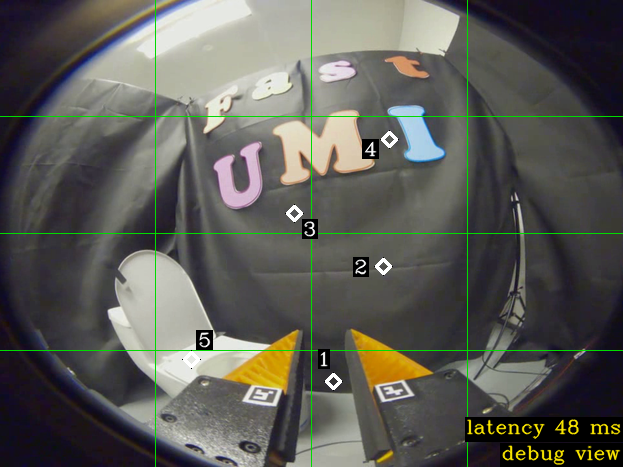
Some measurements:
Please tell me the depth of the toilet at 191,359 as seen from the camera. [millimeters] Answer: 473
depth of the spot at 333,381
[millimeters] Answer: 714
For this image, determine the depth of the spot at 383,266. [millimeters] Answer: 677
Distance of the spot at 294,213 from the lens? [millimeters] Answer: 797
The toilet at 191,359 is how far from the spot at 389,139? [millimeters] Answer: 1144
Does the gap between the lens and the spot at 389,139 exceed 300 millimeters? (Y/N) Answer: Y.
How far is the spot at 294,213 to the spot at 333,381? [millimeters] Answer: 883
